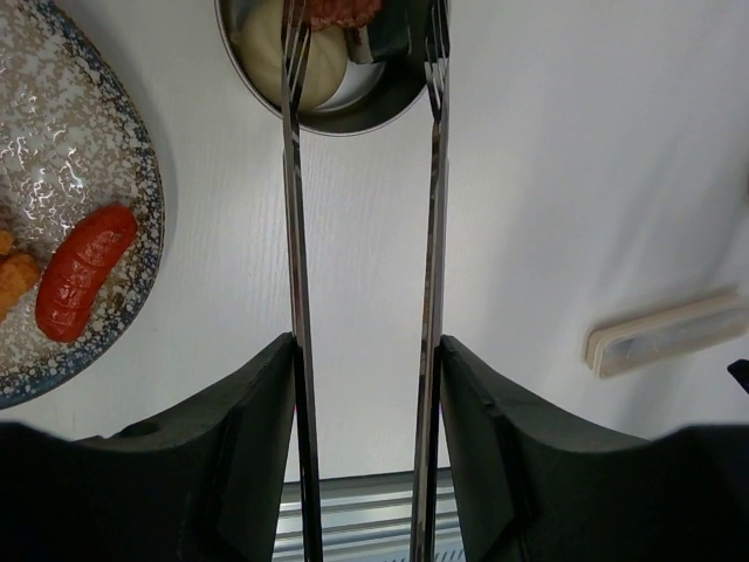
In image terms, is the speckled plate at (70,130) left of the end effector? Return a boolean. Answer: true
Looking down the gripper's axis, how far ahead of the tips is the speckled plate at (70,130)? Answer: approx. 14.1 centimeters
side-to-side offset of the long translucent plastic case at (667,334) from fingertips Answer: right by 30.4 centimeters
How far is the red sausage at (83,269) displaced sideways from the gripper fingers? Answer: left by 16.2 centimeters
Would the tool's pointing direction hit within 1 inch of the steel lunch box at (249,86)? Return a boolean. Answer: false
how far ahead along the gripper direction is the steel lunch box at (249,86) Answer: approx. 12.8 centimeters
